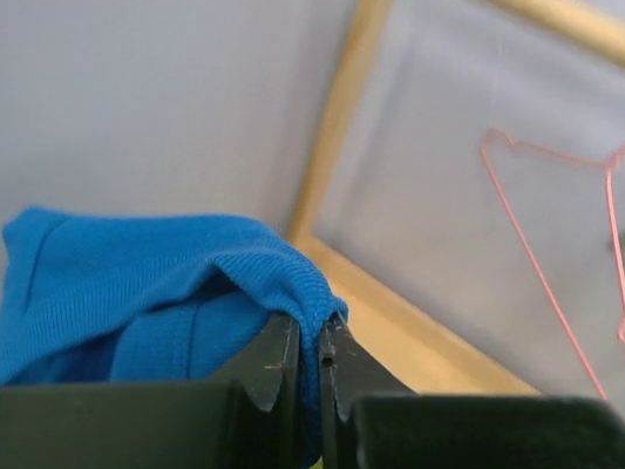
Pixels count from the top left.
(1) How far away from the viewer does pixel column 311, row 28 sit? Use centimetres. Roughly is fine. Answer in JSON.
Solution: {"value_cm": 54}
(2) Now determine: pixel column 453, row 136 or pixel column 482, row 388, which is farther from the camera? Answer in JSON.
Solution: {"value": "pixel column 482, row 388"}
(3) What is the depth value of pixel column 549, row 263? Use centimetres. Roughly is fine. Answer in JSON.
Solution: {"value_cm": 64}
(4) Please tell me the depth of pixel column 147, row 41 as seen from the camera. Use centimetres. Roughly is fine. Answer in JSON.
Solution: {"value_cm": 37}
